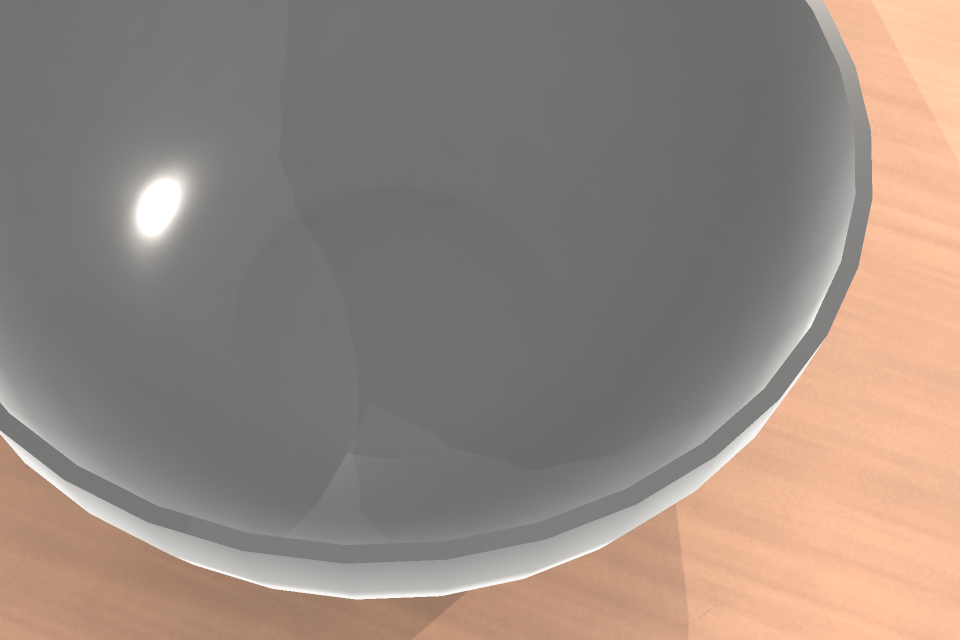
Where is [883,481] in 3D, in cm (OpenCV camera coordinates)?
(8.5, 3.4, 31.4)

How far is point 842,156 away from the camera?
10.82 inches

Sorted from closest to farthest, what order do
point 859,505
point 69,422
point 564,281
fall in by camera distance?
point 69,422 → point 859,505 → point 564,281

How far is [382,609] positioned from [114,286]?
0.292ft

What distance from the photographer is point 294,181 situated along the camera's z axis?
0.34m

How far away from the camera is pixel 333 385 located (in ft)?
1.04

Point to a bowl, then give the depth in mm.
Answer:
[413, 268], 335 mm

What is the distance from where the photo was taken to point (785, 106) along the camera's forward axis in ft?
0.98

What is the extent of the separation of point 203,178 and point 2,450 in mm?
74

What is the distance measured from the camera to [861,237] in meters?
0.26

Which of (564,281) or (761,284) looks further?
(564,281)

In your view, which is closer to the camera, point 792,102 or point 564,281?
point 792,102

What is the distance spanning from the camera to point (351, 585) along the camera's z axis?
0.23 meters

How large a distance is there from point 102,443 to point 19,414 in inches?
0.96

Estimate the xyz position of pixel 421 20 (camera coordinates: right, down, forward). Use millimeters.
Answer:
(-14, -69, 346)

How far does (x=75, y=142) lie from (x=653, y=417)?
134 mm

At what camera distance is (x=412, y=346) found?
32.4 centimetres

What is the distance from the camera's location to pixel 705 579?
0.988 feet
